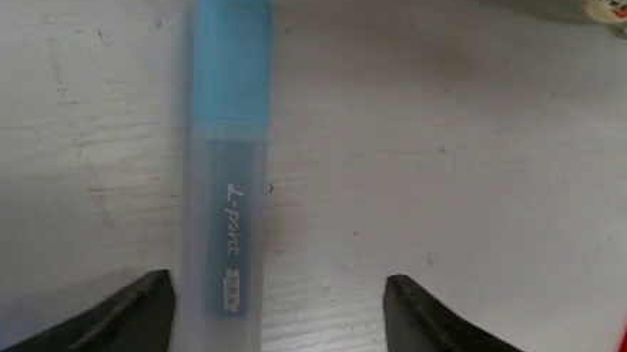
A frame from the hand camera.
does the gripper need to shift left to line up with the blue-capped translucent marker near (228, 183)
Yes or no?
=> Yes.
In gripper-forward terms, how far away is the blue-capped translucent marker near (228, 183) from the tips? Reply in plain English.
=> About 1.4in.
